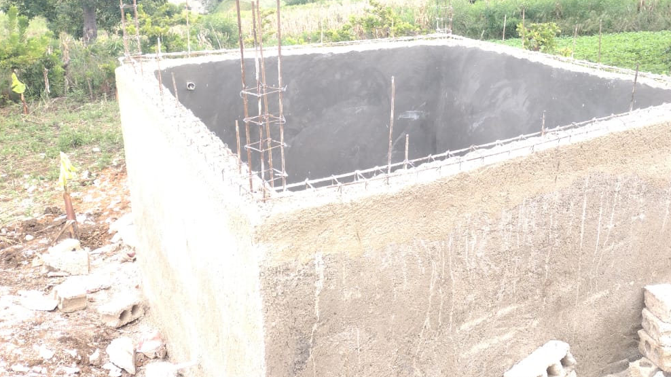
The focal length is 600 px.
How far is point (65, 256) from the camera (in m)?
4.58
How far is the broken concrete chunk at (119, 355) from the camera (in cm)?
340.1
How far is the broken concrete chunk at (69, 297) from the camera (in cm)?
397.3
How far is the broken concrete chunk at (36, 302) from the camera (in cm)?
400.8
